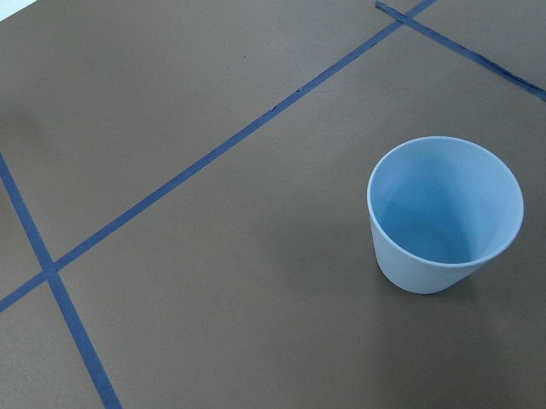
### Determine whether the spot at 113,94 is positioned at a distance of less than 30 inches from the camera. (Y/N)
Y.

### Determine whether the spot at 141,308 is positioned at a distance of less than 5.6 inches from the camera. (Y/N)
N.

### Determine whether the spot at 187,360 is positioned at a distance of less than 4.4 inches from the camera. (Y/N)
N.

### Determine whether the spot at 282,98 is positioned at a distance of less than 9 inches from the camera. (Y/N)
N.

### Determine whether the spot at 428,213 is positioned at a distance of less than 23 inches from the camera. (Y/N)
Y.

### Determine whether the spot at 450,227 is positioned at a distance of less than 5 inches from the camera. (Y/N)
N.

